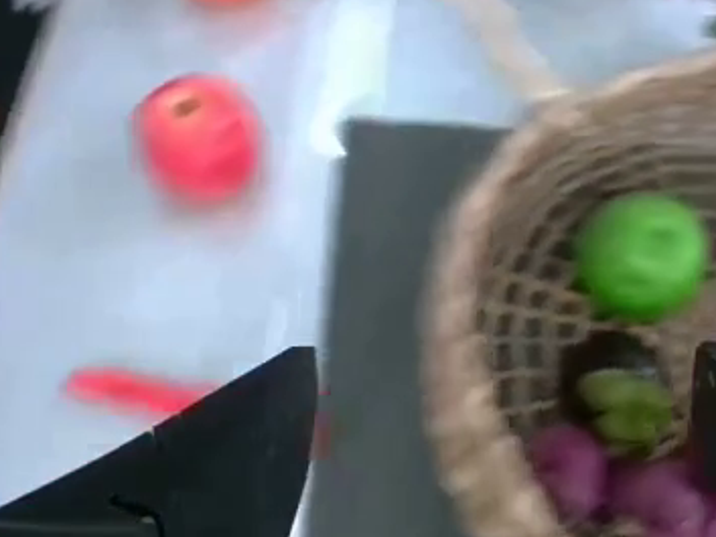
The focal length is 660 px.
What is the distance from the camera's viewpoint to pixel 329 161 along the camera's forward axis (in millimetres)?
475

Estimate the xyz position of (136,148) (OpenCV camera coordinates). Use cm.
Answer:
(-14.9, -8.2, 47.9)

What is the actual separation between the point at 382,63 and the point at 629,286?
10.21 inches

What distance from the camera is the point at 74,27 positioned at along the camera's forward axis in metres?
0.520

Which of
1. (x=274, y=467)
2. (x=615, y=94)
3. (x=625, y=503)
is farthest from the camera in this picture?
(x=625, y=503)

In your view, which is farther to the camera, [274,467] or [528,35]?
[528,35]

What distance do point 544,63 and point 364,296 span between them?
243 mm

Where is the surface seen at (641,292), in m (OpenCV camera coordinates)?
(0.166, 0.014, 0.365)

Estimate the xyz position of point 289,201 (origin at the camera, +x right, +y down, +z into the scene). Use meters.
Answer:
(-0.045, -0.046, 0.462)

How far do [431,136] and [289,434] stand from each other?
41.2cm

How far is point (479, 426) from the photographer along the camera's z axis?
8.93 inches

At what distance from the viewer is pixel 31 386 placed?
415 mm

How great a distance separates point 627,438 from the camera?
0.333 meters

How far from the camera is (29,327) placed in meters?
0.430

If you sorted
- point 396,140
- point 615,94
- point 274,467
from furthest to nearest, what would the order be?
point 396,140
point 615,94
point 274,467

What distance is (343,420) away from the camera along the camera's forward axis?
40.2 centimetres

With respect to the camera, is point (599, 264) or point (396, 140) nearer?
point (599, 264)

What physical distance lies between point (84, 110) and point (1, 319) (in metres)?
0.156

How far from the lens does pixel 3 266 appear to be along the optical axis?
17.54 inches

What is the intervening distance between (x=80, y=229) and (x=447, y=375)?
305 millimetres

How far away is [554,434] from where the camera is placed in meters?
0.334

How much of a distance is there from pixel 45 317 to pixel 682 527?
385 millimetres

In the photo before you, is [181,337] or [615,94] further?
[181,337]
